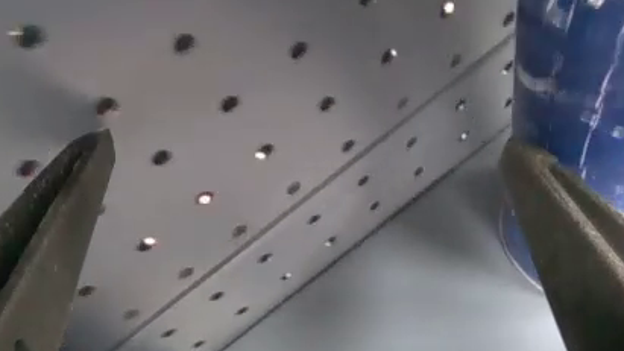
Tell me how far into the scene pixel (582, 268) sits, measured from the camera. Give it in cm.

9.6cm

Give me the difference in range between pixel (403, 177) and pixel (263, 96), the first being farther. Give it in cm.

7.0cm

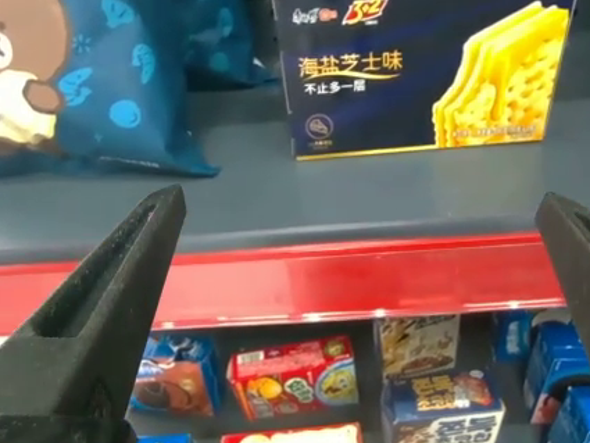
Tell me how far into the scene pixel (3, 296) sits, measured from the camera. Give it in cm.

26.0cm

